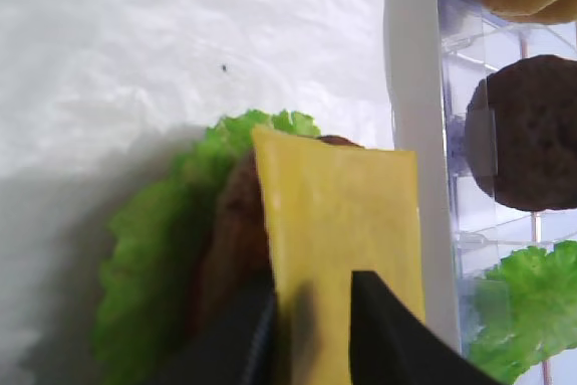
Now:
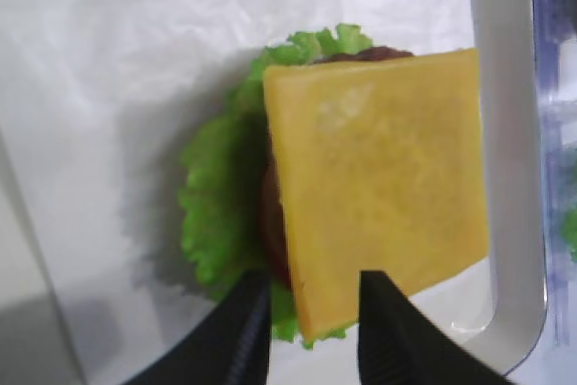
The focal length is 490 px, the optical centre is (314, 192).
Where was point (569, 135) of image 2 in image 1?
[469, 264]
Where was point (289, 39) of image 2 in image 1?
[246, 115]
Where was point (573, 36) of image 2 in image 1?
[468, 173]
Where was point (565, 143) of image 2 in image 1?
[465, 272]
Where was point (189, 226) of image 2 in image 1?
[105, 313]
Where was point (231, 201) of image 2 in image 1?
[162, 285]
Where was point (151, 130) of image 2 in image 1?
[68, 193]
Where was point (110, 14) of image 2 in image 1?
[48, 55]
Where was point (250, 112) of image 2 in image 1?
[196, 184]
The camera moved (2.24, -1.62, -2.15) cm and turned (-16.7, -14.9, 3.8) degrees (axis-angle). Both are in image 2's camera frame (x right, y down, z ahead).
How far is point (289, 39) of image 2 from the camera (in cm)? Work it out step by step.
Same point in image 1: (246, 115)
Lens distortion: small
Without the rotation = (246, 115) rotated by (16.7, 14.9, -3.8) degrees = (364, -42)
Disparity in y = -42 - 39 = -81 px
Pixels from centre = -42 - 192 = -234 px
Depth = (focal length · move down - pixels from centre · move ahead) / disparity = (490 · (-1.62) - (-234) · (-2.15)) / (-81) = (-793.8 - 503.1) / (-81) = -1296.9 / (-81) = 16.0 cm
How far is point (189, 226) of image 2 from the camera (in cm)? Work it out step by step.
Same point in image 1: (105, 313)
Lens distortion: small
Without the rotation = (105, 313) rotated by (16.7, 14.9, -3.8) degrees = (251, 172)
Disparity in x = 251 - 189 = 62 px
Pixels from centre = 251 - 314 = -63 px
Depth = (focal length · move right - pixels from centre · move ahead) / disparity = (490 · 2.24 - (-63) · (-2.15)) / 62 = (1097.6 - 135.45) / 62 = 962.15 / 62 = 15.5 cm
